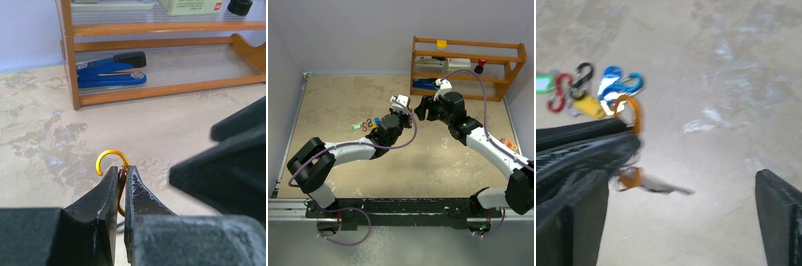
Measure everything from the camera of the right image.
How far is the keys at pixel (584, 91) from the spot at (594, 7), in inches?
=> 4.7 in
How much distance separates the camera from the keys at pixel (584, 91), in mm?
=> 429 mm
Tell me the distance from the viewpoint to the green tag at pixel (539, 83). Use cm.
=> 46.3 cm
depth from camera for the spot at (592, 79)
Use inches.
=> 17.1 in
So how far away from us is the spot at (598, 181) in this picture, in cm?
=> 13.3 cm
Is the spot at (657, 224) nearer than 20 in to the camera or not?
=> yes
